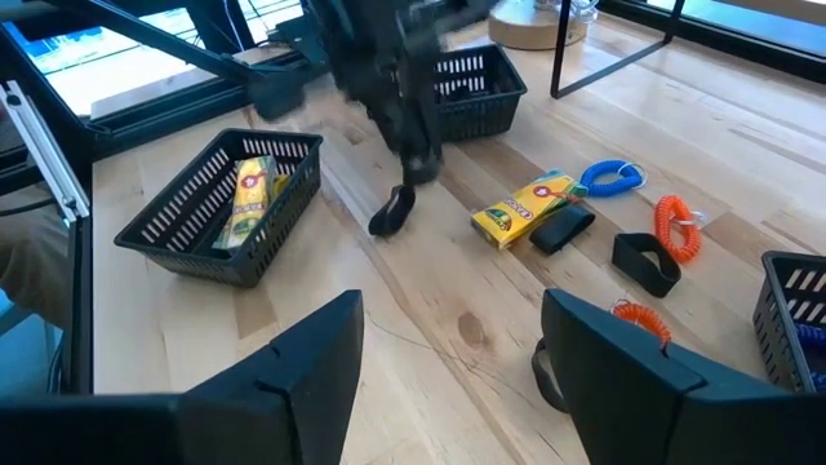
1. Quick check: fingertips to the yellow packet, along the approach axis, how far?
The forward offset of the yellow packet from the gripper's fingertips along the tool axis is 25.3 centimeters.
2. How deep is the black basket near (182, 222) relative to the fingertips, in the gripper's pointing direction?
The axial distance from the jaws to the black basket is 25.0 centimeters.
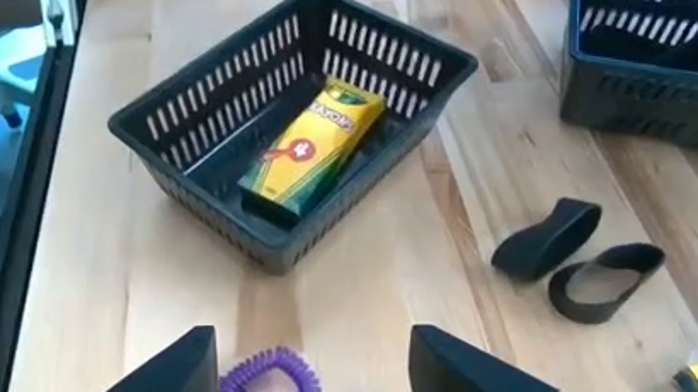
3. Quick check: fingertips to the yellow packet near (310, 147), along the approach axis, how far?
The forward offset of the yellow packet near (310, 147) from the gripper's fingertips along the tool axis is 20.1 centimeters.
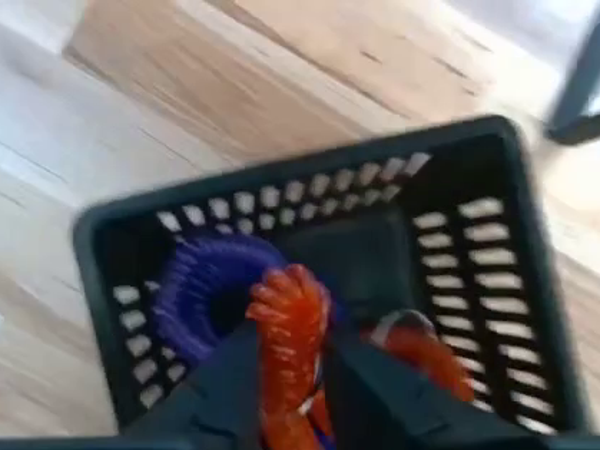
4. Quick check: fingertips to the orange coil near (427, 358), along the approach axis, how far?
The forward offset of the orange coil near (427, 358) from the gripper's fingertips along the tool axis is 2.8 centimeters.
